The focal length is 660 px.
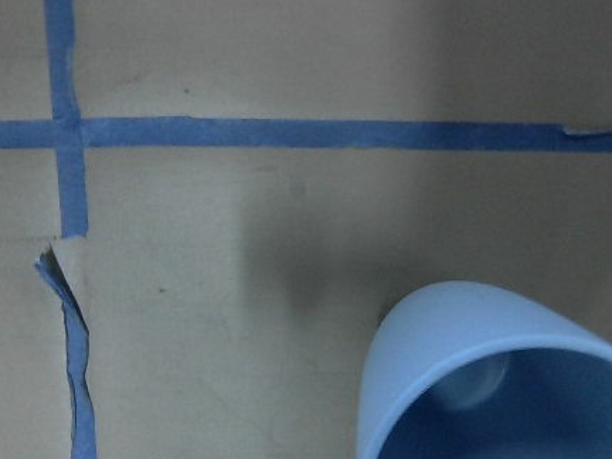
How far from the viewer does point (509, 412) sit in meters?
0.23

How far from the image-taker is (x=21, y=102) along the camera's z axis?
23.3 centimetres

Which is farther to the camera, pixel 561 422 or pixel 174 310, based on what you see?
pixel 174 310

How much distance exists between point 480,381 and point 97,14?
189 millimetres

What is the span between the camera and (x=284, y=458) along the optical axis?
0.827 ft

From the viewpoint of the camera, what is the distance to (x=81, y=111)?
9.19 inches

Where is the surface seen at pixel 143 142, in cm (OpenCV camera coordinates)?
(-5.7, -3.1, 23.5)

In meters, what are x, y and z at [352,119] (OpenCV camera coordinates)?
(0.016, -0.038, 0.232)

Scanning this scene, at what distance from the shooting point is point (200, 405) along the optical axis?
0.818 feet

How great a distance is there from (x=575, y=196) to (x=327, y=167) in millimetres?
89

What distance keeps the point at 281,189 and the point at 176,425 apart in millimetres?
100

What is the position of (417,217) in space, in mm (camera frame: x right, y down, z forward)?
(40, -4, 236)

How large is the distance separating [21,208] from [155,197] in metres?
0.05

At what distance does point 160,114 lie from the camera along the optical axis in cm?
23.3

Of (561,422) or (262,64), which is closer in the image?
(561,422)

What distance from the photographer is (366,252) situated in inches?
9.41

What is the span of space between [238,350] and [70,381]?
2.57 inches

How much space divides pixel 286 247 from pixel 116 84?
8.2 centimetres

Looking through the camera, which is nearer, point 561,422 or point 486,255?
point 561,422

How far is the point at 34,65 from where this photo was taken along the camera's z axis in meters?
0.23

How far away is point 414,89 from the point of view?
0.23 meters
